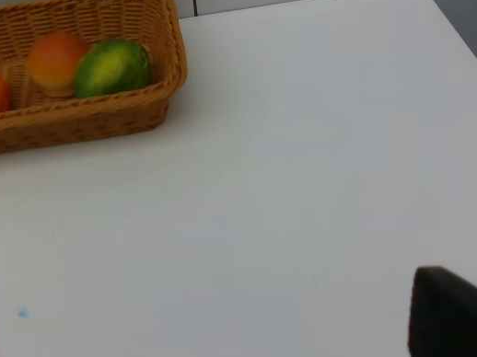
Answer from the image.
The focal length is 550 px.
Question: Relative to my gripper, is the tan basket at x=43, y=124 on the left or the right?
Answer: Left.

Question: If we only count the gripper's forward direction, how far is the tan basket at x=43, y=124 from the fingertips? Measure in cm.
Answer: 35.9 centimetres.

